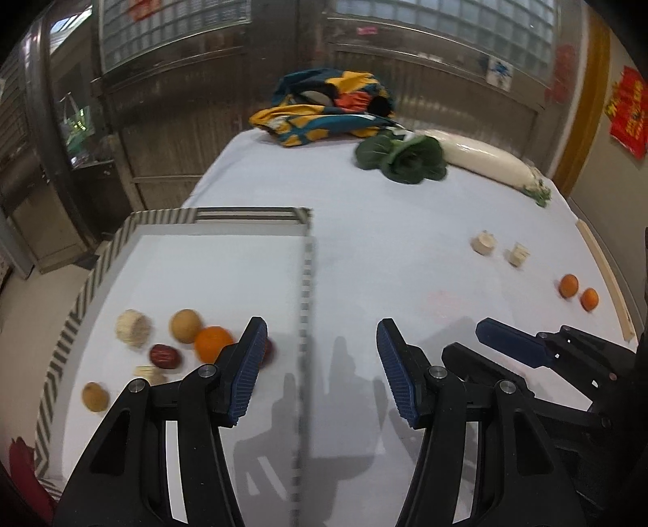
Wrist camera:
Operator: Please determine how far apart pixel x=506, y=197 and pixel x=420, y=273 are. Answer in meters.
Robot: About 0.323 m, straight-line.
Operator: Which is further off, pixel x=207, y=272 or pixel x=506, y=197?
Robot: Pixel x=506, y=197 lies farther out.
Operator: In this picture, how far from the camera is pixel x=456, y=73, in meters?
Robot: Around 0.420 m.
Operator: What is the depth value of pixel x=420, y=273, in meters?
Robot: Depth: 0.240 m.
